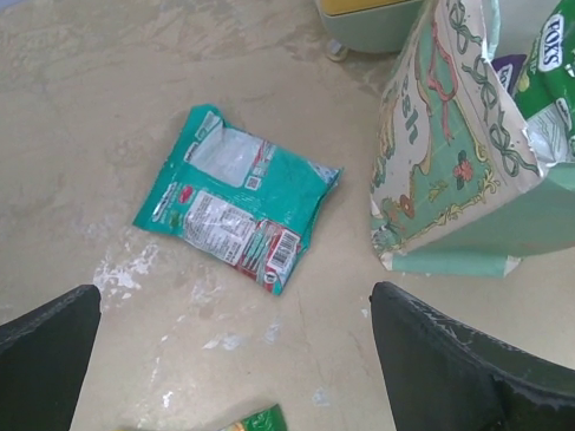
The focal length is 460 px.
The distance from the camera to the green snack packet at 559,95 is 28.4 cm.
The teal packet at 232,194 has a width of 14.9 cm.
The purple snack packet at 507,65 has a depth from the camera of 36.2 cm.
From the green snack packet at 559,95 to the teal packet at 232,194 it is 25.4 cm.
